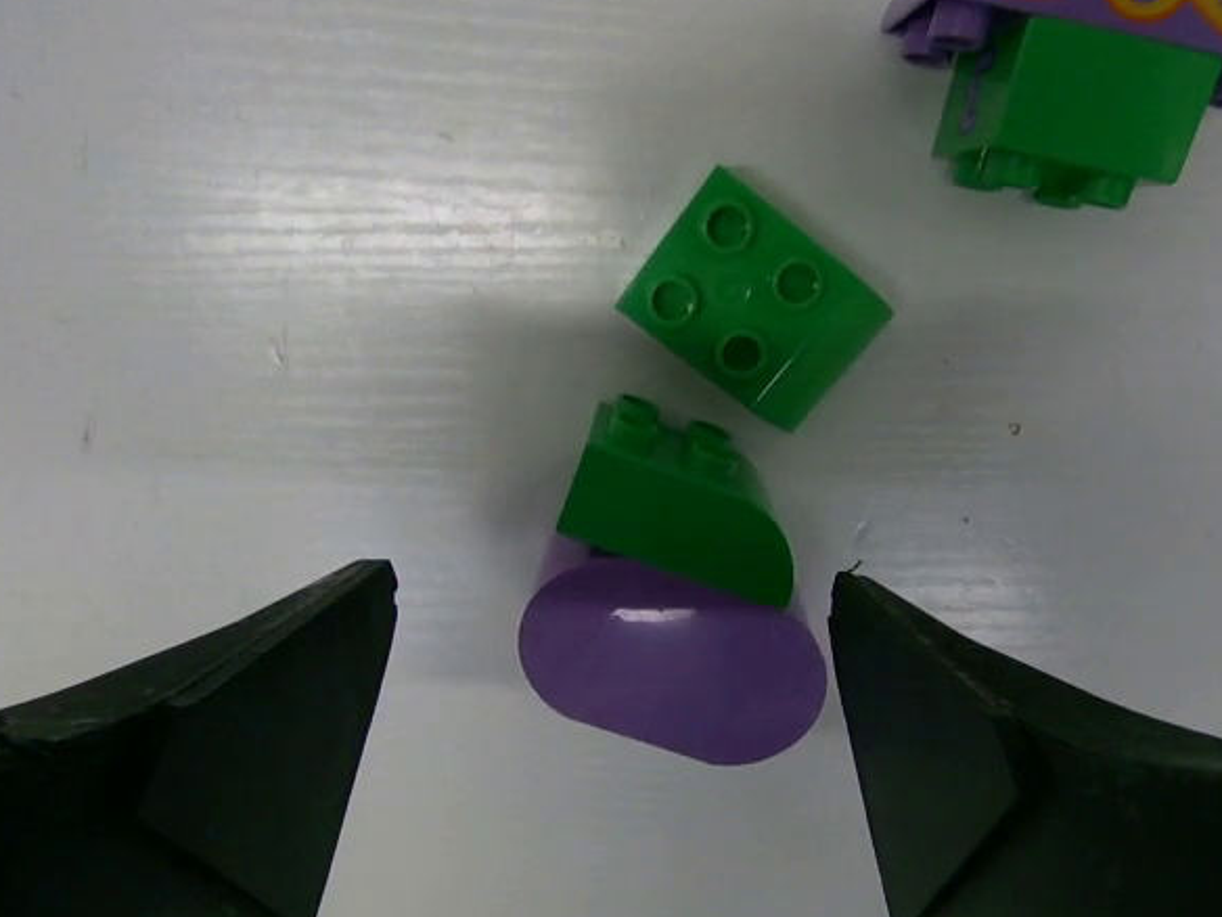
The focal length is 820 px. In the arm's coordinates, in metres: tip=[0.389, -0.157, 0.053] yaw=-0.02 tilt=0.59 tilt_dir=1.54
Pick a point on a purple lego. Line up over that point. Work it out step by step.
Purple lego: pixel (662, 660)
Where the gripper would land: (608, 571)
Error right in the image ≈ 0.010 m
Error up in the image ≈ -0.020 m
Image right, in the arm's axes = (cos(yaw), sin(yaw)) = (cos(-0.02), sin(-0.02)) = (1.000, -0.020)
Image up, in the arm's axes = (-sin(yaw), cos(yaw)) = (0.020, 1.000)
Move = error right × image right + error up × image up = 0.010 × (1.000, -0.020) + (-0.020) × (0.020, 1.000) = (0.010, -0.020) m
Goal = tip + move = (0.389, -0.157) + (0.010, -0.020) = (0.399, -0.177) m
Length of the move = √(0.010² + (-0.020)²) = 0.022 m
Lined up before the move (within 0.02 m)? 0.022 ≥ 0.02, so no
